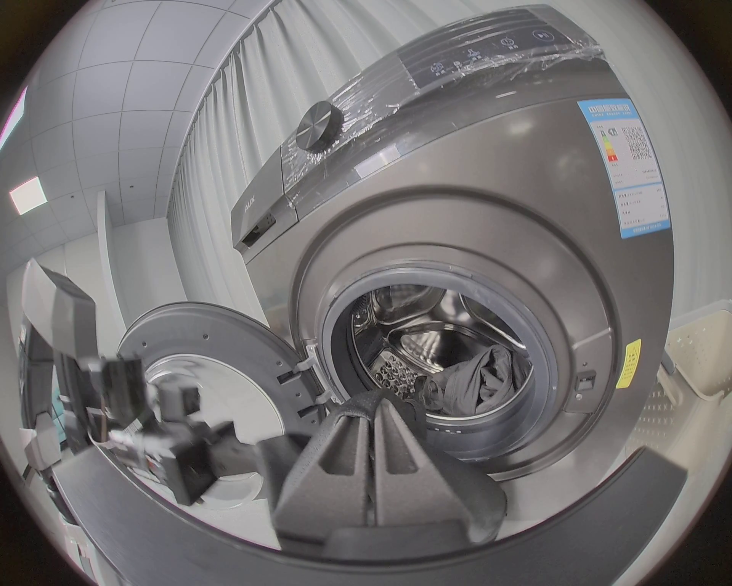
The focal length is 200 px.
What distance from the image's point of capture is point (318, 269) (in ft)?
0.886

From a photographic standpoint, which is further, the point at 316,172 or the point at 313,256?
the point at 313,256

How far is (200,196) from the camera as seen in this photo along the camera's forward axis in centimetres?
158.2

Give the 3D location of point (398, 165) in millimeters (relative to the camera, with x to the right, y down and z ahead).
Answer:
(28, -114, 158)

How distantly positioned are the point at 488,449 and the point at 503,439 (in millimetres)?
32

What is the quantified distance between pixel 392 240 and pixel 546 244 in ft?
0.463

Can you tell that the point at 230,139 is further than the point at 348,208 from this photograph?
Yes

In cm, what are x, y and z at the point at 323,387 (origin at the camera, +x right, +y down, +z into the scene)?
(-8.7, 18.6, 36.0)

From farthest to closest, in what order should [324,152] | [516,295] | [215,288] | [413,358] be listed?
[215,288], [413,358], [324,152], [516,295]

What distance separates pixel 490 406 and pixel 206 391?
19.57 inches

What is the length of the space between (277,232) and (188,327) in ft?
0.706

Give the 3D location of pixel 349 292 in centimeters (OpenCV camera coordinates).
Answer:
(-2.2, 0.0, 24.3)

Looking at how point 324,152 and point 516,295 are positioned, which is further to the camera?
point 324,152

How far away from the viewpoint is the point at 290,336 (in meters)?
0.356

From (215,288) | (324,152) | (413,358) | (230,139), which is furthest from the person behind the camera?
(215,288)

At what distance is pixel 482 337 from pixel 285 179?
0.526m

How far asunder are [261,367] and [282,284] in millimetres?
144

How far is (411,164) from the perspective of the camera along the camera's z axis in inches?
6.00

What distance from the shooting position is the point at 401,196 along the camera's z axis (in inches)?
6.79

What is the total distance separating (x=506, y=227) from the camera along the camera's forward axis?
13.7cm

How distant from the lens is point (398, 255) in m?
0.202

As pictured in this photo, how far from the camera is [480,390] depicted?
335 millimetres

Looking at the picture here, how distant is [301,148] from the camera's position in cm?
18.4
